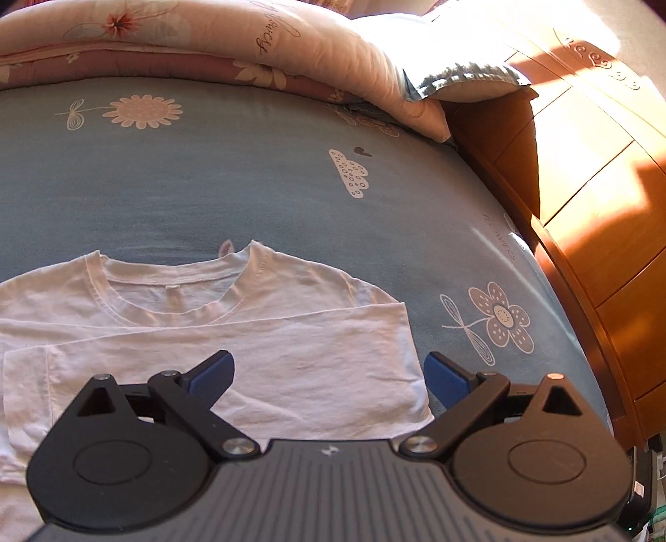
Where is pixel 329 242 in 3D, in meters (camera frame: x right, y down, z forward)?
(0.000, -0.051, 0.396)

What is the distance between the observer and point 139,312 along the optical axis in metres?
0.242

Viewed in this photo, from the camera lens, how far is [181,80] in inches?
20.77

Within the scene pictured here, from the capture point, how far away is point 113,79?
440mm

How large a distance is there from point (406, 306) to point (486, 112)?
804mm

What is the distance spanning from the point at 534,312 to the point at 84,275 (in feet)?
2.360

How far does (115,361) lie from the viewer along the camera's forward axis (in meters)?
0.208

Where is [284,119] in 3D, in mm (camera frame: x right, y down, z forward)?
(-91, -325, 559)

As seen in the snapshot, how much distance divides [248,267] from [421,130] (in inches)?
27.81

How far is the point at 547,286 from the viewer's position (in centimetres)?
62.5

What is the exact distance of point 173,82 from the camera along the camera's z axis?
0.509 m

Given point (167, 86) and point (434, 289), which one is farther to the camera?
point (167, 86)

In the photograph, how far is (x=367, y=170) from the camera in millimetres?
554

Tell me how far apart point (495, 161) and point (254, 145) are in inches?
28.11

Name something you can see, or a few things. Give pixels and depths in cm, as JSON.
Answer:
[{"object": "rolled pink quilt", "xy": [208, 42], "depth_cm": 46.4}, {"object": "blue-grey flowered sheet", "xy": [208, 188], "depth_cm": 36.9}, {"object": "pillow", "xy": [470, 79], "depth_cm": 64.2}, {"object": "white T-shirt", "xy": [250, 334], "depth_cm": 27.8}, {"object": "wooden headboard", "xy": [583, 167], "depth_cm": 55.7}]

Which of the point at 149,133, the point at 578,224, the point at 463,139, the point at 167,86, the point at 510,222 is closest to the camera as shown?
the point at 149,133

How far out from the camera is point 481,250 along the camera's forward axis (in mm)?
566

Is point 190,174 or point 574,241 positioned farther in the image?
point 574,241
